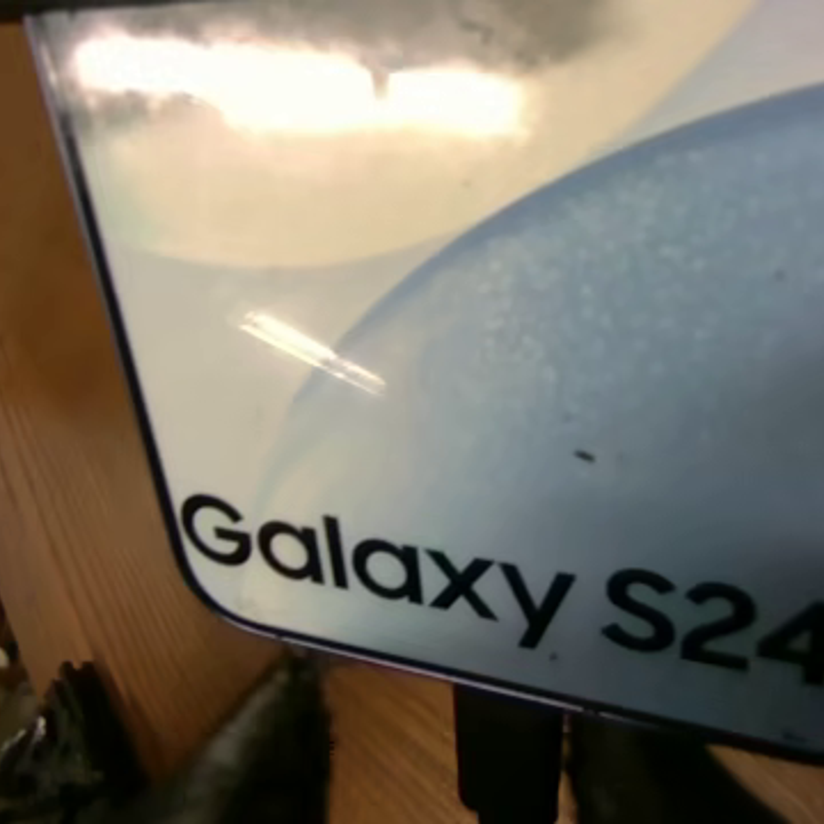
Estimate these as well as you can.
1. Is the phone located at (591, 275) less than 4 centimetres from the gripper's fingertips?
no
